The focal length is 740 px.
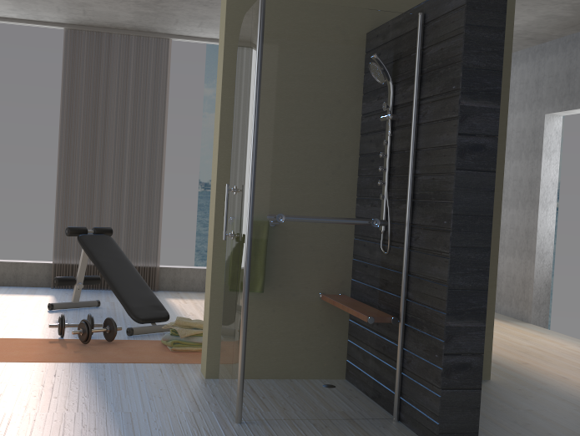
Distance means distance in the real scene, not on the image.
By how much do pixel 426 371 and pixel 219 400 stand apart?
1.14 metres

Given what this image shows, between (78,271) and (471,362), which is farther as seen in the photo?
(78,271)

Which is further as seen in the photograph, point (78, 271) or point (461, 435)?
point (78, 271)

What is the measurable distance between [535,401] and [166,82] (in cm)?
511

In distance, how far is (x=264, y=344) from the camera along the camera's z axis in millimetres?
3615

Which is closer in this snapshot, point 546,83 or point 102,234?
point 102,234

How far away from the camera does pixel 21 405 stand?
143 inches

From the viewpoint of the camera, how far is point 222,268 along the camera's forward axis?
441cm

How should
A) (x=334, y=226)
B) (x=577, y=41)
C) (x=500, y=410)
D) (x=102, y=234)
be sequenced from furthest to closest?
(x=577, y=41)
(x=102, y=234)
(x=500, y=410)
(x=334, y=226)

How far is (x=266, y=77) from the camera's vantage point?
140 inches

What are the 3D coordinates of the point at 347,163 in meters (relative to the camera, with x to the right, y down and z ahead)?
(0.28, -0.27, 3.68)

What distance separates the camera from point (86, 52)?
302 inches

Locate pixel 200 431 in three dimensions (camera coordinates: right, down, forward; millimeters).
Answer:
(-417, 995, 3444)

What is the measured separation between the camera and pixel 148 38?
785 cm

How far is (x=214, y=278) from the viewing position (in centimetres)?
440

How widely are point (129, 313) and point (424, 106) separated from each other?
2.97 meters

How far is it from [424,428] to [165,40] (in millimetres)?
5561

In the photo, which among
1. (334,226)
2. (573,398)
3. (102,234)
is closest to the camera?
(334,226)

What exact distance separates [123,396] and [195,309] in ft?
9.93

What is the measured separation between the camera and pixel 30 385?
4.01 metres

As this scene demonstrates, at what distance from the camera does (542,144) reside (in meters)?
7.35

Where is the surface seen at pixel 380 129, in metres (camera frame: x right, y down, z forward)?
(0.45, -0.44, 3.72)

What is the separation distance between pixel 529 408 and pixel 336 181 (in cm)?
178
